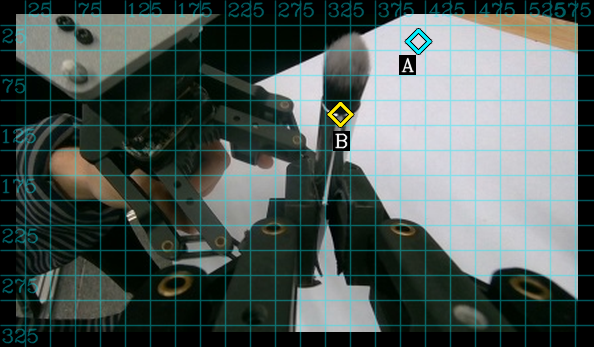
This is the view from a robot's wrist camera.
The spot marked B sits 0.07 m from the camera.
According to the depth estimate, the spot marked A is 0.43 m from the camera.
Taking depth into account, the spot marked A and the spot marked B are 0.44 m apart.
